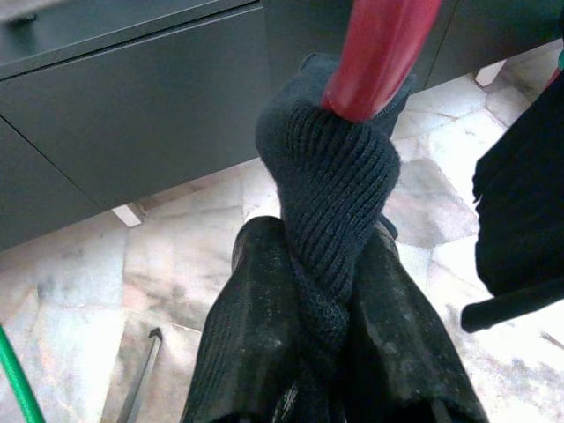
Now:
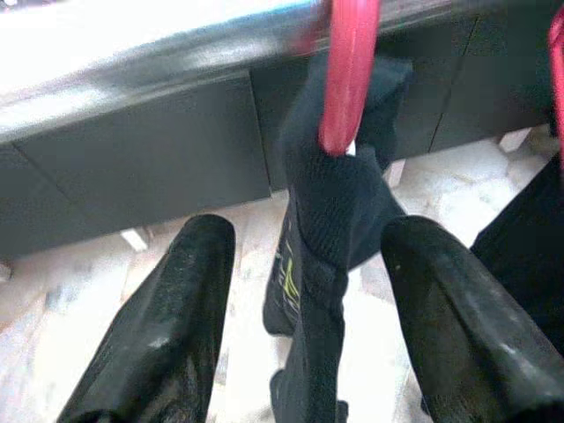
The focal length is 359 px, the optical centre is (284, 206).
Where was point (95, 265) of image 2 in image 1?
[86, 249]
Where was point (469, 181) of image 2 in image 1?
[453, 117]
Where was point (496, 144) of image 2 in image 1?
[473, 78]
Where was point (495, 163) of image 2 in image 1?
[474, 97]
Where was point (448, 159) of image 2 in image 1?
[430, 97]
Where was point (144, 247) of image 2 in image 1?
[137, 222]
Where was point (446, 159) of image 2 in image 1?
[428, 98]
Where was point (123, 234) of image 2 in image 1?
[114, 212]
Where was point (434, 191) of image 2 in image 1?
[421, 131]
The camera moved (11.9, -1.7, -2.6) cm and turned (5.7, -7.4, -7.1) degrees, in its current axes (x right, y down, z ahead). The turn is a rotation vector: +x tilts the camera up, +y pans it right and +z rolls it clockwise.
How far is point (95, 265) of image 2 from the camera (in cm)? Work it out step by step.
Same point in image 1: (86, 249)
Lens distortion: small
Corrected for the turn = (86, 249) rotated by (-5.7, 7.4, 7.1) degrees = (135, 261)
Disparity in x = 135 - 95 = 40 px
Pixels from centre = 135 - 284 = -149 px
Depth = (focal length * move right - pixels from centre * move ahead) / disparity = (359 * 11.9 - (-149) * (-2.6)) / 40 = (4272.1 - 387.4) / 40 = 3884.7 / 40 = 97.1 cm
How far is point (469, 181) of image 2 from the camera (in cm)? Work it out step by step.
Same point in image 1: (453, 117)
Lens distortion: small
Corrected for the turn = (453, 117) rotated by (-5.7, 7.4, 7.1) degrees = (518, 174)
Disparity in x = 518 - 469 = 49 px
Pixels from centre = 518 - 284 = 234 px
Depth = (focal length * move right - pixels from centre * move ahead) / disparity = (359 * 11.9 - 234 * (-2.6)) / 49 = (4272.1 - (-608.4)) / 49 = 4880.5 / 49 = 99.6 cm
